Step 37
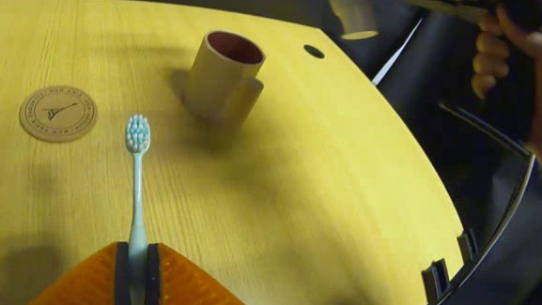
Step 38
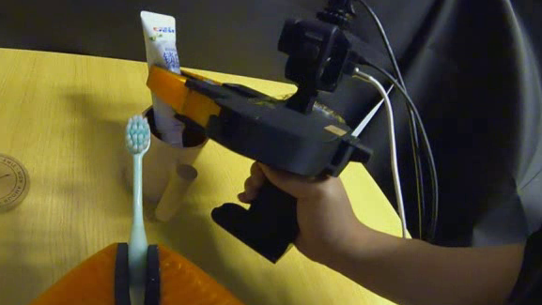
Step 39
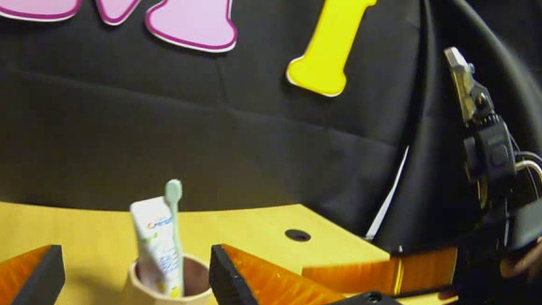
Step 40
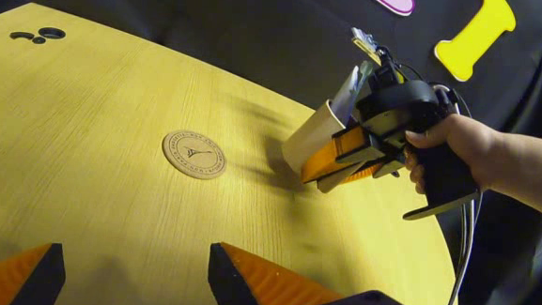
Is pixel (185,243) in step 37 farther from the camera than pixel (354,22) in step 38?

No.

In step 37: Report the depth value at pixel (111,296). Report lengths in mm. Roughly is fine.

Roughly 86 mm.

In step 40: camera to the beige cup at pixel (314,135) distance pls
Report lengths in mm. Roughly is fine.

Roughly 405 mm.

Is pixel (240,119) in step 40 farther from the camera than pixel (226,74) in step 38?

No.

